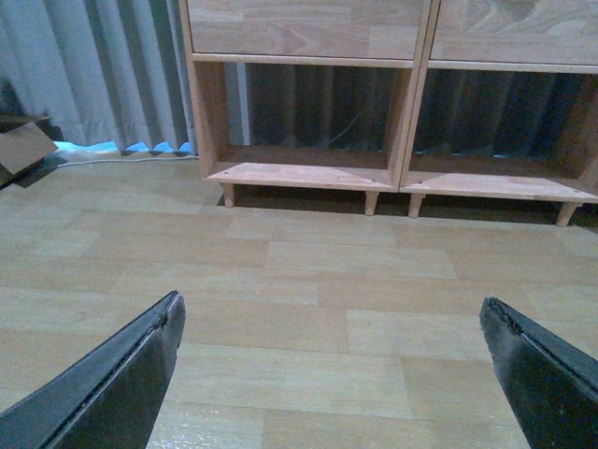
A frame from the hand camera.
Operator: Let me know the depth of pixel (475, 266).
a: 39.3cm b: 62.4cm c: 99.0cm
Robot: c: 99.0cm
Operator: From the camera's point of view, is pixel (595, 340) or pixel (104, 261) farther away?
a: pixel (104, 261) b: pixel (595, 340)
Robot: a: pixel (104, 261)
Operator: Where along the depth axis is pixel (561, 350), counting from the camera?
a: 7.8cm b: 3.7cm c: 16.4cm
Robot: a: 7.8cm
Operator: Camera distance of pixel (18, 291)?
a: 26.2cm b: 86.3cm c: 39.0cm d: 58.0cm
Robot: b: 86.3cm
